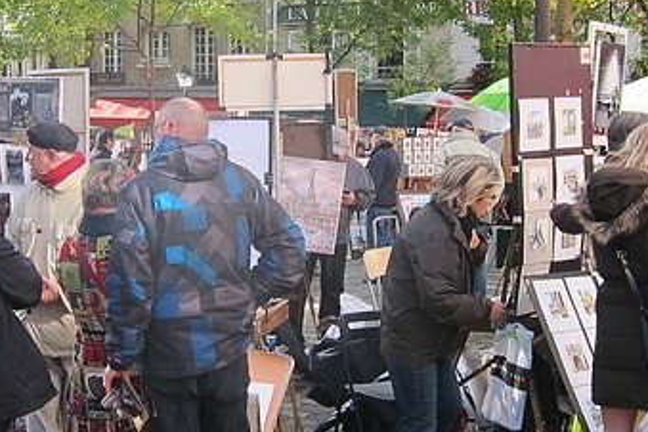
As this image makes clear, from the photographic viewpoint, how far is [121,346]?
4456 millimetres

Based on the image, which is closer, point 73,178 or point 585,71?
point 73,178

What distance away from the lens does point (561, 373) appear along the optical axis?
6163 mm

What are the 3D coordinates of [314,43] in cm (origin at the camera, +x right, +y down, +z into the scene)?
(-32, -557, 3854)

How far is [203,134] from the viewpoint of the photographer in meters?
4.74

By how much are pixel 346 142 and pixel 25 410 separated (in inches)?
401

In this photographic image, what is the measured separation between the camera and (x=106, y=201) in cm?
501

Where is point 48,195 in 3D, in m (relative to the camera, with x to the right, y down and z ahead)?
(-1.39, -0.10, 6.01)

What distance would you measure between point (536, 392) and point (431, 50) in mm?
37610

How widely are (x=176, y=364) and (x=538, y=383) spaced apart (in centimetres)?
265

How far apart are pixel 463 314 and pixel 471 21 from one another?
3291 cm

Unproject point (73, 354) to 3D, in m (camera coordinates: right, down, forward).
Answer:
(-1.21, 0.67, 5.76)

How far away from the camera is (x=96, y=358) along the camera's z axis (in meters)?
4.95

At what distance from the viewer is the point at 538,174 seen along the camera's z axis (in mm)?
7123

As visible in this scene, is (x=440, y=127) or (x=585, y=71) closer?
(x=585, y=71)

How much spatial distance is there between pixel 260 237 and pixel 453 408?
1.81m

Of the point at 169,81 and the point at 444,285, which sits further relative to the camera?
the point at 169,81

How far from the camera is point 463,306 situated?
5524mm

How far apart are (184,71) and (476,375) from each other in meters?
43.5

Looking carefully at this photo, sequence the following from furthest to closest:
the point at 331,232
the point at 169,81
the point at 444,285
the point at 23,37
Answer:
the point at 169,81
the point at 23,37
the point at 331,232
the point at 444,285

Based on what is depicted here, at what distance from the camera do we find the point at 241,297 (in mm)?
4600

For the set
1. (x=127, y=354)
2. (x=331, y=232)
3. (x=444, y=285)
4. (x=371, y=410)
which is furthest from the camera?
(x=331, y=232)

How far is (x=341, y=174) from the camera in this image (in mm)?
9203
